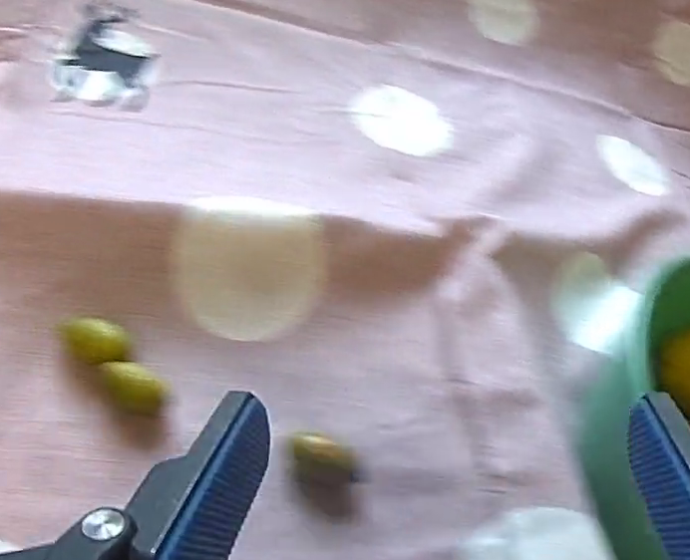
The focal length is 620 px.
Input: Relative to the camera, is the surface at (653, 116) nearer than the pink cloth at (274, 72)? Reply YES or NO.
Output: NO
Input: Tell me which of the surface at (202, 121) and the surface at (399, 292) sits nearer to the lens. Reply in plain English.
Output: Going with the surface at (399, 292).
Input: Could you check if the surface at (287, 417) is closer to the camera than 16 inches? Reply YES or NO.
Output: YES
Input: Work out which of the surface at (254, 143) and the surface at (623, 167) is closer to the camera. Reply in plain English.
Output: The surface at (254, 143) is nearer the lens.
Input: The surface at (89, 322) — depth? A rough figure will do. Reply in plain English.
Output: Roughly 9 inches from the viewpoint.
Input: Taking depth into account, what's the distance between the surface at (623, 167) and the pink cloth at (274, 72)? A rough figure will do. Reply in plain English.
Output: Just about 11 inches.
